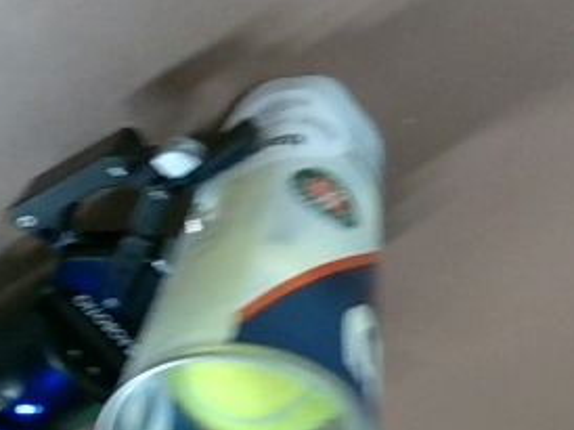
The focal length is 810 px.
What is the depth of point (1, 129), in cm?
39.9
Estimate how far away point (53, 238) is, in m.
0.34
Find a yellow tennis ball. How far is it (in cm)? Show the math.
Position in the image: (244, 401)
Opposite edges: (170, 386), (332, 418)
Span in the image = √((332 - 170)² + (418 - 386)²) = 165 px
Physical span ≈ 5.0 cm
Distance from the camera = focal length · physical span / span in the image = 810 · 5.0 / 165 = 24.5 cm
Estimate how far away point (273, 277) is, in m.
0.24
